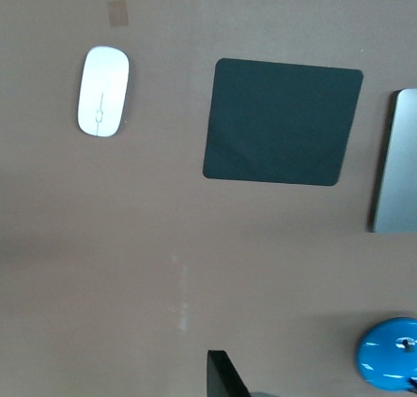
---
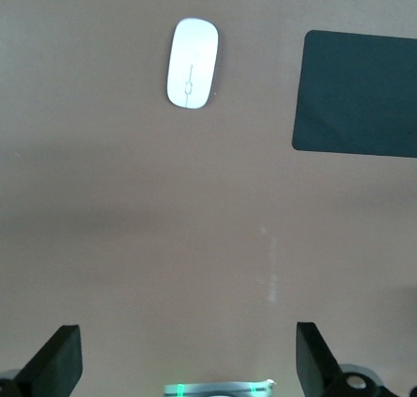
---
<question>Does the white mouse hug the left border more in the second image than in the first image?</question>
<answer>No.</answer>
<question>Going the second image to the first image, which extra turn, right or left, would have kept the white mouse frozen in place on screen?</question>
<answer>Left.</answer>
